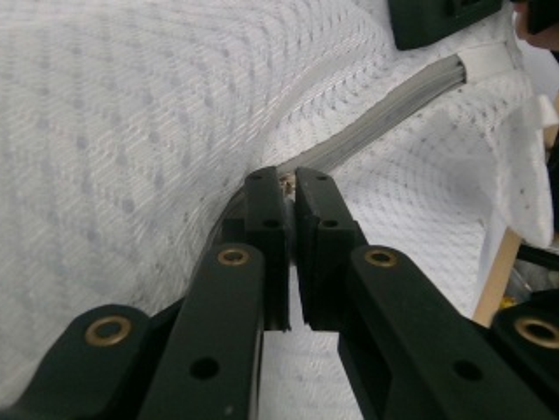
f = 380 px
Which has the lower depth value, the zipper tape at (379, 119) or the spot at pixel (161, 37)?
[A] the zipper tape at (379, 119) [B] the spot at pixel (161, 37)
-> [B] the spot at pixel (161, 37)
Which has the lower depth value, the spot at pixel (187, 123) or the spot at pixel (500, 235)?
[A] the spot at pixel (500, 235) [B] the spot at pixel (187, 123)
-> [B] the spot at pixel (187, 123)
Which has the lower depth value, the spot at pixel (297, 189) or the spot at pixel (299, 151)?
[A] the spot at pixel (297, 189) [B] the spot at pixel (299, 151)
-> [A] the spot at pixel (297, 189)
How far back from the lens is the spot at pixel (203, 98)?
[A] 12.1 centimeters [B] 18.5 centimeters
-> [A] 12.1 centimeters
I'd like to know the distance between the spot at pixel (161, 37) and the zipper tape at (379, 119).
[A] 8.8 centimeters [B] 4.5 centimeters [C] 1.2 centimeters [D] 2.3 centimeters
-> [A] 8.8 centimeters
